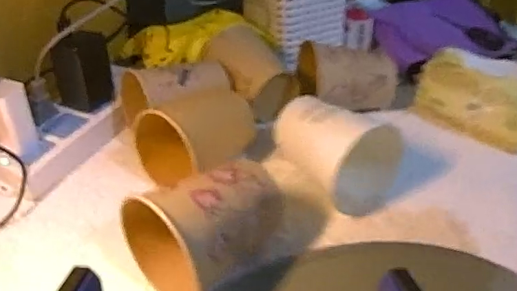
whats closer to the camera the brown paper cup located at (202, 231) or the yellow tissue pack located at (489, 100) the brown paper cup
